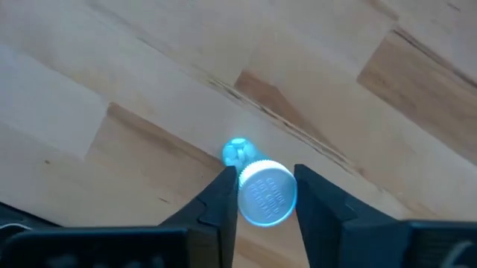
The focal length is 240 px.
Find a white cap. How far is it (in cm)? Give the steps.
Location: (267, 182)
Endpoints: (267, 160), (267, 226)
Size in pixels = 226 - 160 = 66 px
True size ≈ 2.7 cm
Distance from the camera = focal length * true size / size in pixels = 240 * 2.7 / 66 = 9.8 cm
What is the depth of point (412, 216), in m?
0.18
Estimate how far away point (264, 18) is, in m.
0.13
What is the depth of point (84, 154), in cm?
14.6
